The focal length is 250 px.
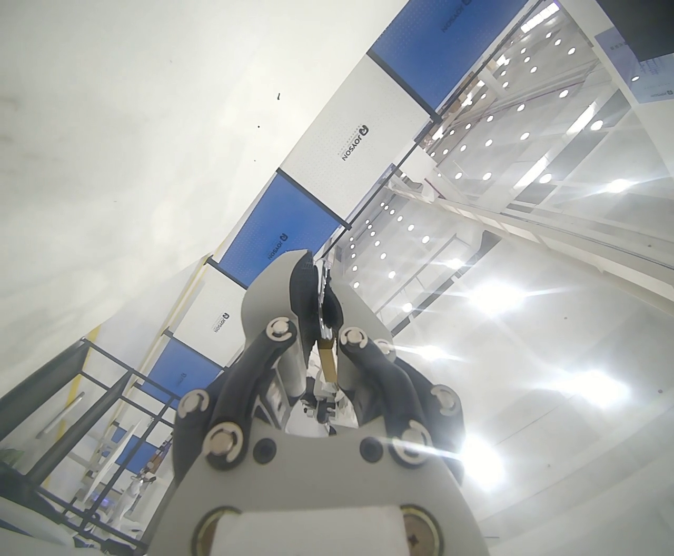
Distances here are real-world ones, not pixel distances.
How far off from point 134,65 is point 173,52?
2.3cm

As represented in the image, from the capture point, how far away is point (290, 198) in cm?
305.9

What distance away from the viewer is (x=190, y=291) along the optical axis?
375.3 cm

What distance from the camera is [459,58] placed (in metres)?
2.277

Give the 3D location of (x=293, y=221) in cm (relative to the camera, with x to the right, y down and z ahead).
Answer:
(-42.5, -71.5, 316.8)

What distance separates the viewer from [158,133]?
0.147 metres

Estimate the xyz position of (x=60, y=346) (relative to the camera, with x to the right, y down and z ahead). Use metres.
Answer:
(-0.263, 0.068, 0.230)

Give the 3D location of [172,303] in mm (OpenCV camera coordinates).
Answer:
(-2198, 362, 3533)

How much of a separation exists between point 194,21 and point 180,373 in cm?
513.9

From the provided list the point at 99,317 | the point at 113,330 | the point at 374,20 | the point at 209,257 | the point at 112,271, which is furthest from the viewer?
the point at 209,257

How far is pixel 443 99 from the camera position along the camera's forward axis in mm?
2438

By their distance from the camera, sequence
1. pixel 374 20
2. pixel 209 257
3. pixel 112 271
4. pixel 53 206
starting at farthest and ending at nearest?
pixel 209 257 → pixel 374 20 → pixel 112 271 → pixel 53 206

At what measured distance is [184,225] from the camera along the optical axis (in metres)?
0.291

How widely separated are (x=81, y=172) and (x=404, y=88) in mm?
3109

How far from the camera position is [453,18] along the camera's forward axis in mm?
2154

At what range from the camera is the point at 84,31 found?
0.087 meters

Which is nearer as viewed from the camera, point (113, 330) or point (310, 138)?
point (113, 330)

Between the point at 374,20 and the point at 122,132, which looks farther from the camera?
the point at 374,20

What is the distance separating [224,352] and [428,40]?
4782mm

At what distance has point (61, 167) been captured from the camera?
0.105m

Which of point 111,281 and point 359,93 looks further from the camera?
point 359,93

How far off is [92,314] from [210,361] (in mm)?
4480

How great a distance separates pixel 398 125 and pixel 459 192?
4.533 meters
